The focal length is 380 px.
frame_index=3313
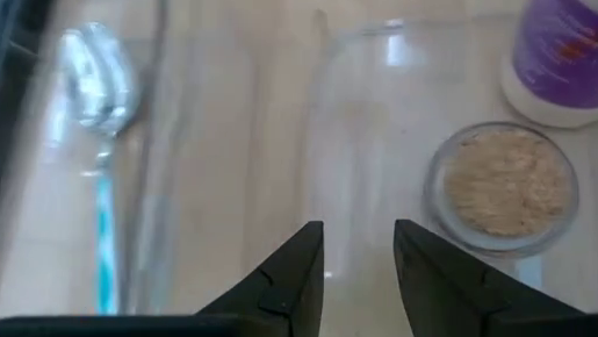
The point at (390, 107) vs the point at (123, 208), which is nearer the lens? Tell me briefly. The point at (390, 107) is in front.
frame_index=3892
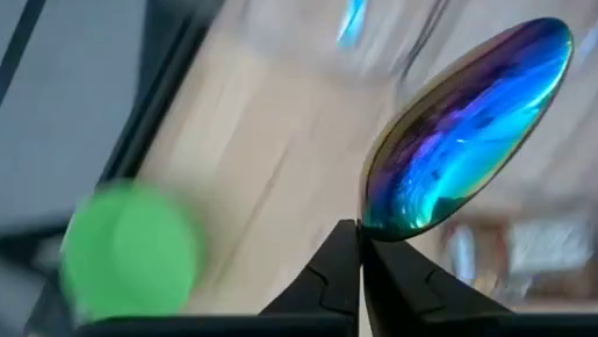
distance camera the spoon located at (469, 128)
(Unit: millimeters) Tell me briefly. Roughly 75 millimetres from the viewpoint.
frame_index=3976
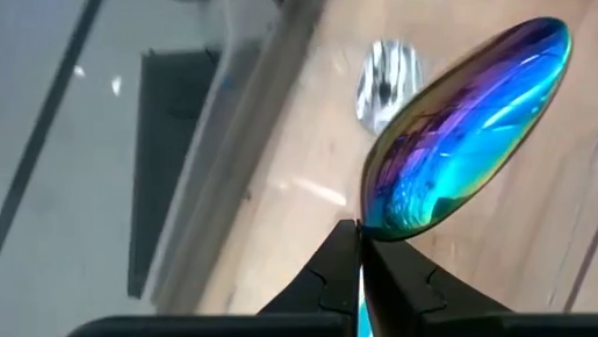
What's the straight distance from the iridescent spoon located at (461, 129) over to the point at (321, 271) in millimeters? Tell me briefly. Best guess: 41 millimetres.
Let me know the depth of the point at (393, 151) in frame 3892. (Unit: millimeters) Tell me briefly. Looks like 82 millimetres.
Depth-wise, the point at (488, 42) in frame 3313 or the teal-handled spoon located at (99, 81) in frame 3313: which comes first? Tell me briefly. The point at (488, 42) in frame 3313.
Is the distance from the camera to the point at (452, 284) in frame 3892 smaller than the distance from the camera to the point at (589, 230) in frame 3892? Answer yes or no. yes
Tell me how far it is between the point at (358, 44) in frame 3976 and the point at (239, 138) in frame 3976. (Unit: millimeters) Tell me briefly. Around 100 millimetres.
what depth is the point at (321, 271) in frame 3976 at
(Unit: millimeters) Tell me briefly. The camera is 73 millimetres from the point at (321, 271) in frame 3976.
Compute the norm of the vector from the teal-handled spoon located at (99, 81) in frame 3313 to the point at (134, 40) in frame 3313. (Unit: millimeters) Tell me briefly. Best guess: 40 millimetres.
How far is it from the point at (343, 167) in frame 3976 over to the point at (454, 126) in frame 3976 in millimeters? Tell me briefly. 167 millimetres or so.
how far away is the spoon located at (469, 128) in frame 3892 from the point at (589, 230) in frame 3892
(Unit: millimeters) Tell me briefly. Looks like 255 millimetres.
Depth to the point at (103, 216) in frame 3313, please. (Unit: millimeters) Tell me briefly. Roughly 197 millimetres from the viewpoint.
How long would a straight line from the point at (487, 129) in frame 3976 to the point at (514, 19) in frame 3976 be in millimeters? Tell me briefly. About 193 millimetres, straight-line.
